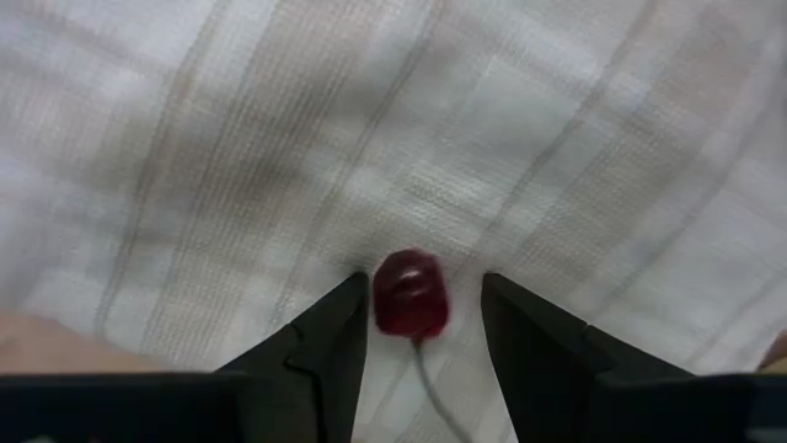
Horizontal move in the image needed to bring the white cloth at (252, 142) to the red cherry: right.
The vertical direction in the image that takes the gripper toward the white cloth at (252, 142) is up.
